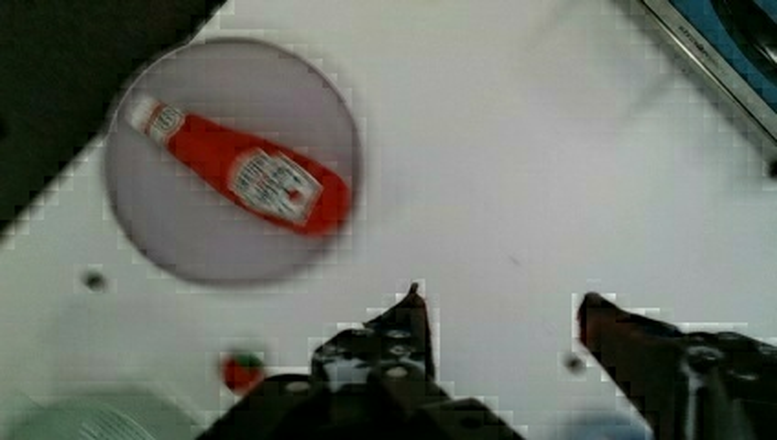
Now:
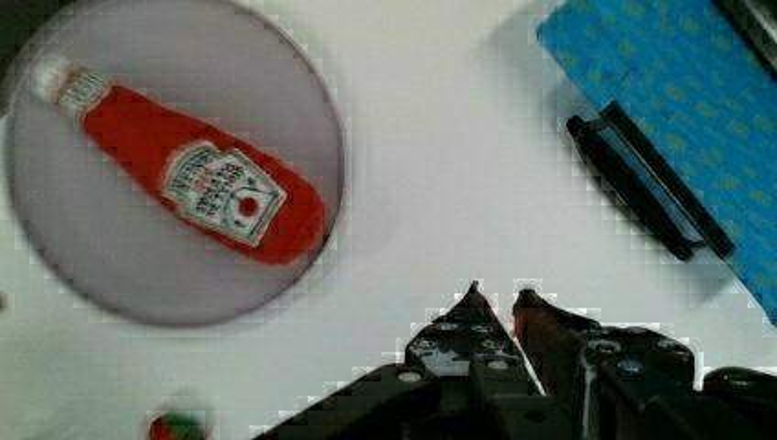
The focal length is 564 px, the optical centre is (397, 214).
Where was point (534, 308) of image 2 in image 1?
on the gripper
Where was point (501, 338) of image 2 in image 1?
on the gripper
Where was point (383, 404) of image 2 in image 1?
on the gripper
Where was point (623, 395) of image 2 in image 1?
on the gripper
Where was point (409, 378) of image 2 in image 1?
on the gripper
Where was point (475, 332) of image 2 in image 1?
on the gripper
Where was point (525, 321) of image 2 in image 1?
on the gripper
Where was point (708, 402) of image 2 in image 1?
on the gripper
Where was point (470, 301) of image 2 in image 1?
on the gripper
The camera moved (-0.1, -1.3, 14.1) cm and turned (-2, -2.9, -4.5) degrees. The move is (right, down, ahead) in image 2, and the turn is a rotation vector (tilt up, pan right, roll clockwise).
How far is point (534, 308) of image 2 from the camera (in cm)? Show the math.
Same point in image 1: it moves with the camera, so can't triangulate
Estimated depth ~ 15.5 cm
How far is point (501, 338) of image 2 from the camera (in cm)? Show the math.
Same point in image 1: it moves with the camera, so can't triangulate
Estimated depth ~ 13.0 cm
